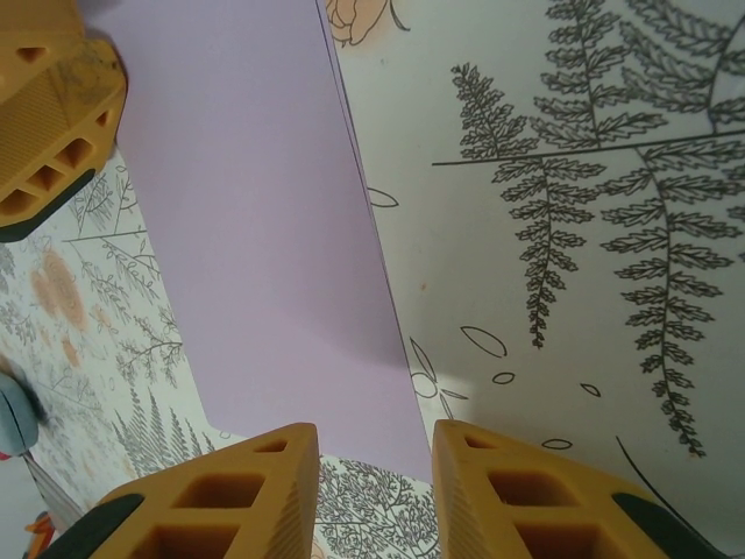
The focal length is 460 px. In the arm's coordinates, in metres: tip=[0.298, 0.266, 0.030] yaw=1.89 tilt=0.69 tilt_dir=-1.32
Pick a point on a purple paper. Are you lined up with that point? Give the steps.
Purple paper: at (236, 146)
Spot straight below the gripper: (421, 405)
Error right in the picture: about -0.056 m
Error up in the picture: about 0.053 m
Picture right, in the arm's axes = (cos(yaw), sin(yaw)) = (cos(1.89), sin(1.89)) = (-0.314, 0.949)
Picture up, in the arm's axes = (-sin(yaw), cos(yaw)) = (-0.949, -0.314)
Move = error right * picture right + error up * picture up = -0.056 * (-0.314, 0.949) + 0.053 * (-0.949, -0.314) = (-0.033, -0.070) m
Target = tip + move = (0.298, 0.266) + (-0.033, -0.070) = (0.265, 0.196) m
Length of the move = sqrt((-0.033)^2 + (-0.070)^2) = 0.077 m
Lined up (within 0.02 m)? 0.077 >= 0.02, so no
